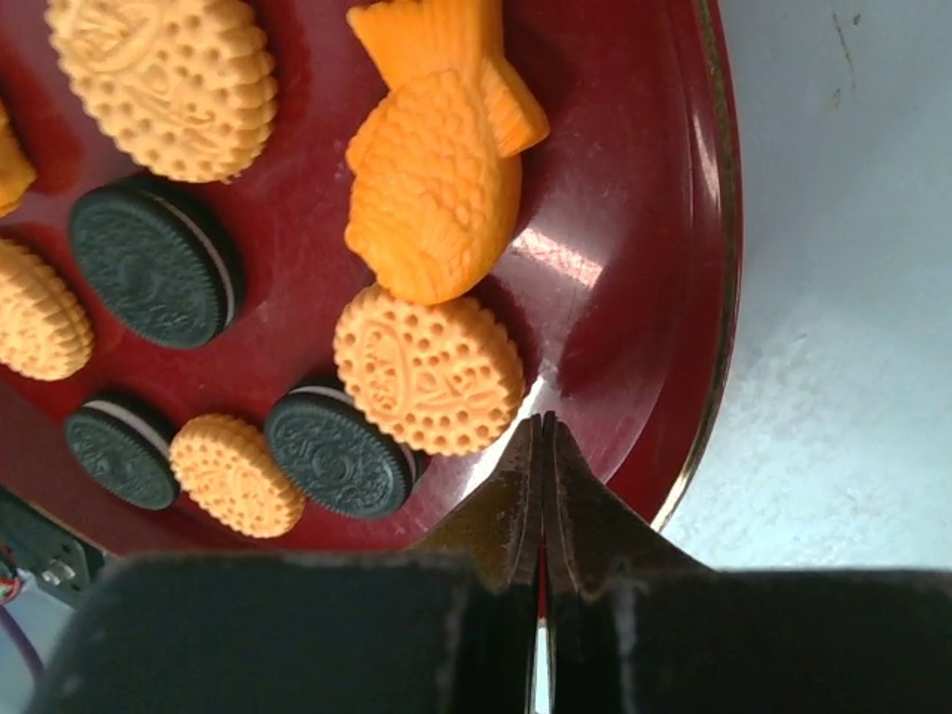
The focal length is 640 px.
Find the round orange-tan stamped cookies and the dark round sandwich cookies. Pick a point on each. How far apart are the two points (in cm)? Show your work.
Round orange-tan stamped cookies: pixel (429, 371), depth ≈ 14.7 cm
Dark round sandwich cookies: pixel (155, 264), depth ≈ 15.6 cm
Offset across the image ≈ 7.4 cm
Depth offset = 15.6 - 14.7 = 0.9 cm
Straight-line distance = √(offset across the image² + depth offset²) = √(7.4² + 0.9²) = 7.5 cm
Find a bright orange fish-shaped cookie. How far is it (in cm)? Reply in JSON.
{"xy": [436, 179], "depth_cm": 11.3}
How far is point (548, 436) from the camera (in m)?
0.126
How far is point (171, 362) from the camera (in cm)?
19.6
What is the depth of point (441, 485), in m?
0.187
